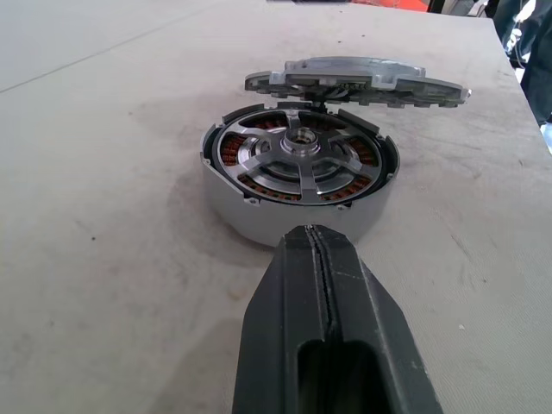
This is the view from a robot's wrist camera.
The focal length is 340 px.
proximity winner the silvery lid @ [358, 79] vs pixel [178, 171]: silvery lid @ [358, 79]
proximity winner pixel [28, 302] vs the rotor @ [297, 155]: pixel [28, 302]
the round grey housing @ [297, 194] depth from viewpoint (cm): 15
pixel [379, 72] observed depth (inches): 5
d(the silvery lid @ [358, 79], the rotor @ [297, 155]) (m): 0.04
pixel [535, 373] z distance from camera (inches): 5
